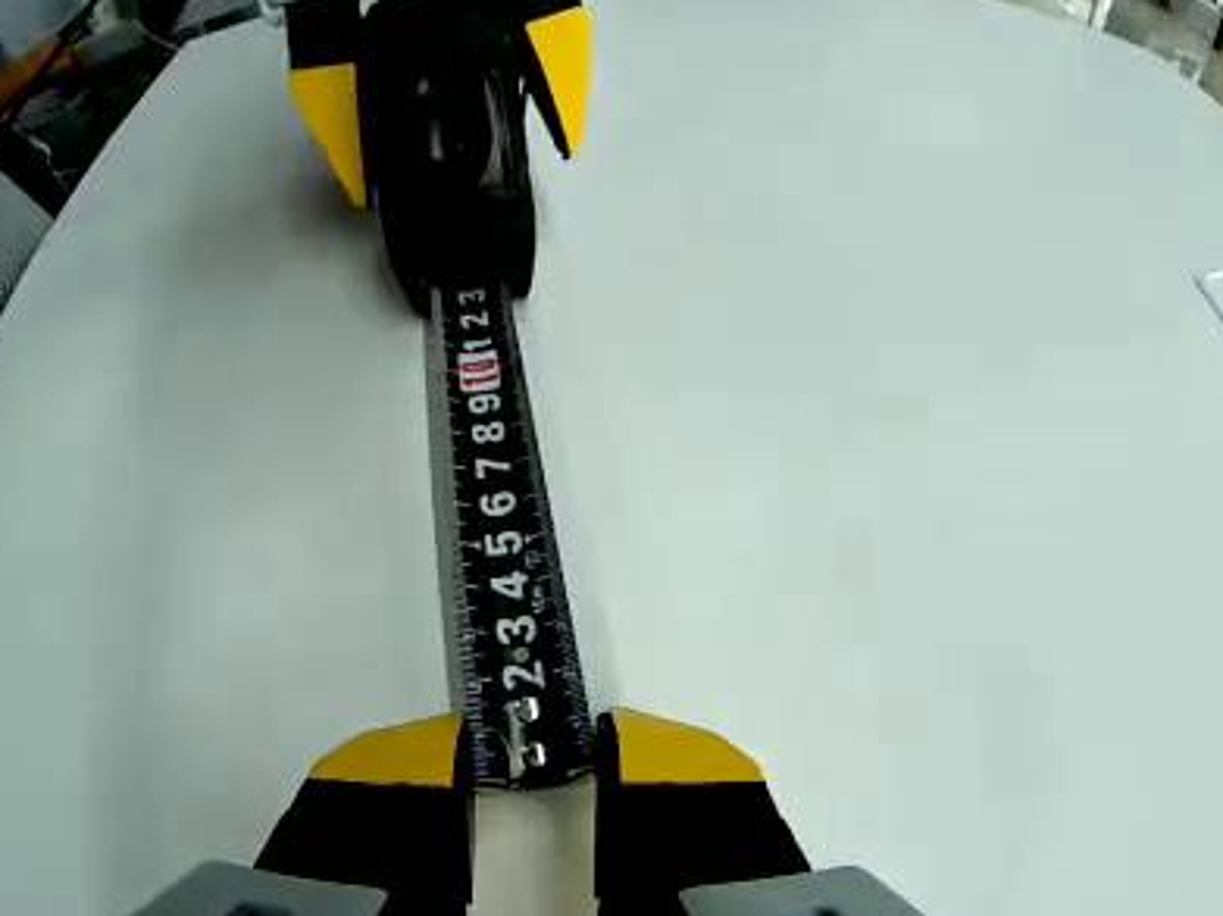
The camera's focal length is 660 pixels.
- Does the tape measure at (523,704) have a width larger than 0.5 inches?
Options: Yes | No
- Yes
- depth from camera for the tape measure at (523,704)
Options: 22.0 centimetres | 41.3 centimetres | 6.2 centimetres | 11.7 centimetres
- 11.7 centimetres
